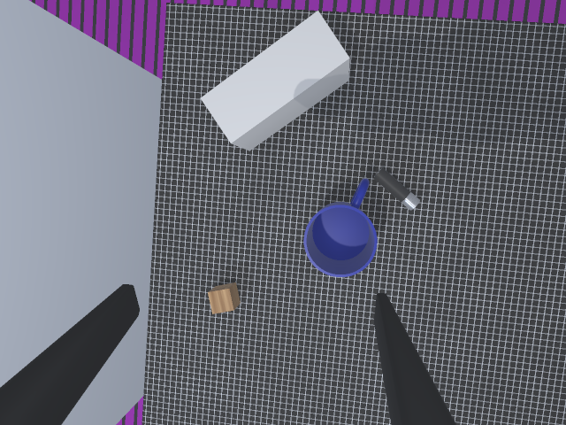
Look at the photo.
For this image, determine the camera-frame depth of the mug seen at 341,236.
47.1 centimetres
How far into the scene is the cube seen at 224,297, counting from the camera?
47.8 centimetres
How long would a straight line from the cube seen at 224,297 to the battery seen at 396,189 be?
26.8 centimetres
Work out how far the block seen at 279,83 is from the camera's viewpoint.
39.4 centimetres
